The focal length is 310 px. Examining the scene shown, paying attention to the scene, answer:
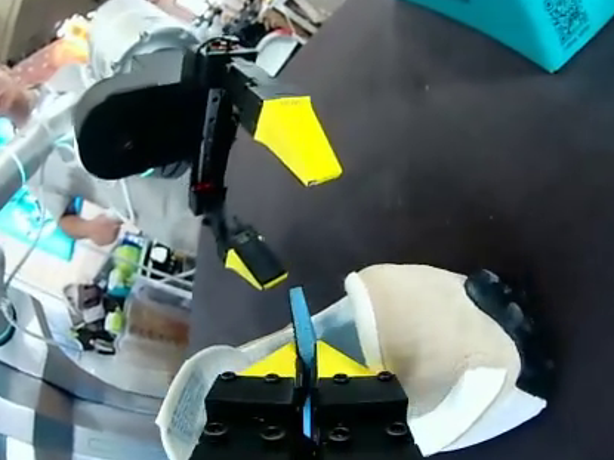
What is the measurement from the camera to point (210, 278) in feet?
1.80

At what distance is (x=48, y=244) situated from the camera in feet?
4.79

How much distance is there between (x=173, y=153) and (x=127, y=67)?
0.09 metres

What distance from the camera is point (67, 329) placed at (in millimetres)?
1833

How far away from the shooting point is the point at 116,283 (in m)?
1.81

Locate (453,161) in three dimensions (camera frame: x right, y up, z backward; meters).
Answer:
(0.116, 0.054, -0.223)

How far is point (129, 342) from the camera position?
5.616 feet

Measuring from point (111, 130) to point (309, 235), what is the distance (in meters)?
0.24

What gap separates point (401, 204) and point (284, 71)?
572 millimetres

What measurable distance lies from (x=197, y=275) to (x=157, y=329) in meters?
1.55

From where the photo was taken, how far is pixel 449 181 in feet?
0.72

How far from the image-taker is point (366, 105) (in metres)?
0.35

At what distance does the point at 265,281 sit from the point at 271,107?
108 mm

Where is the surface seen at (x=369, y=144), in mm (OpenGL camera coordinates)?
(66, 91, -319)

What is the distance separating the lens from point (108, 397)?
600mm

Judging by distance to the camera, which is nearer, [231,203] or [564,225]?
[564,225]

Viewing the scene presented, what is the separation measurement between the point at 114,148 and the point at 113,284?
2.08 m

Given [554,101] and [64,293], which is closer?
[554,101]

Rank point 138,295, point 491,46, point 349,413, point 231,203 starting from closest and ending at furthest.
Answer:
point 349,413 → point 491,46 → point 231,203 → point 138,295

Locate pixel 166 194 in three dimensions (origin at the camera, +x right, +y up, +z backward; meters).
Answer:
(-0.412, 0.104, -0.846)

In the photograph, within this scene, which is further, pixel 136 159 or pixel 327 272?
pixel 327 272

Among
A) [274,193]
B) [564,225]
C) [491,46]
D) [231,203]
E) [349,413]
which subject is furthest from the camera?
[231,203]

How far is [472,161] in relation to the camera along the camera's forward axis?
207 millimetres
